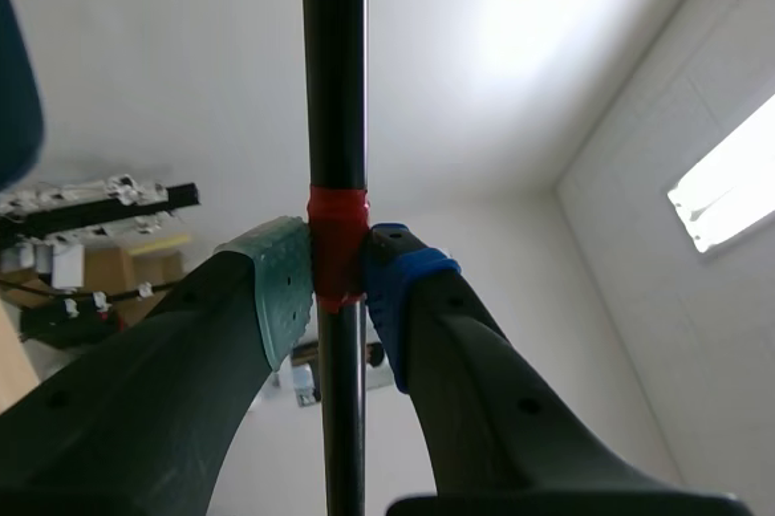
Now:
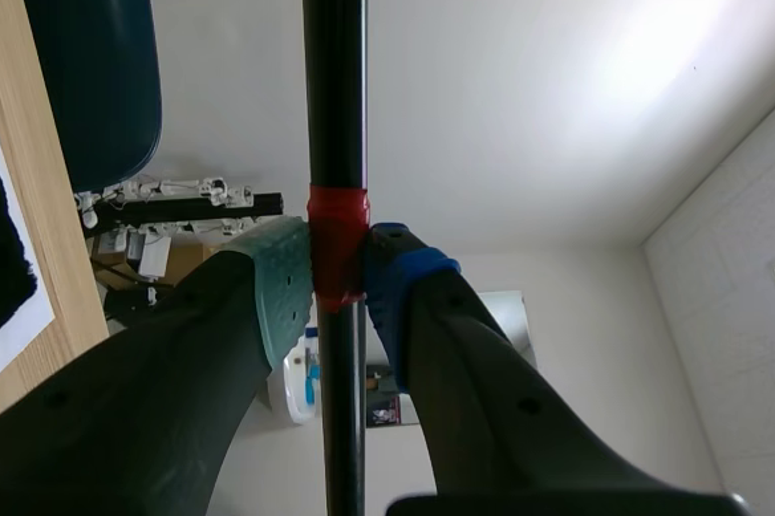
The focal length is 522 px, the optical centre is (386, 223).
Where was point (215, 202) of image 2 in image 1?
[125, 201]
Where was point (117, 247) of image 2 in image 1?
[23, 263]
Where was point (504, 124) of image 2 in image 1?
[409, 86]
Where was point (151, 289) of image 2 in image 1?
[70, 301]
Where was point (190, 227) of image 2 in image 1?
[102, 231]
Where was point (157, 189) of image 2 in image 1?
[58, 195]
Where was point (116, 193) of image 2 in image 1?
[12, 205]
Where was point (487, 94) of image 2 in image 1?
[388, 58]
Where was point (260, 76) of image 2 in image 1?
[152, 63]
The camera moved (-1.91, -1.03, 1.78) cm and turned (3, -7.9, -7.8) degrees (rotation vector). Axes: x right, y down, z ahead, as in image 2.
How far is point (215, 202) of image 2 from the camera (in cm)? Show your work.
In image 1: (125, 201)
Lens distortion: small
Corrected for the turn = (125, 201) rotated by (-3, 7.9, 7.8) degrees = (213, 200)
Shift in x = 213 - 215 = -2 px, too small to triangulate
Depth ≈ 183.7 cm
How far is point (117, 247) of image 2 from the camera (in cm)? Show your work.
In image 1: (23, 263)
Lens distortion: small
Corrected for the turn = (23, 263) rotated by (-3, 7.9, 7.8) degrees = (116, 245)
Shift in y = 245 - 247 = -2 px, too small to triangulate
Depth ≈ 198.9 cm
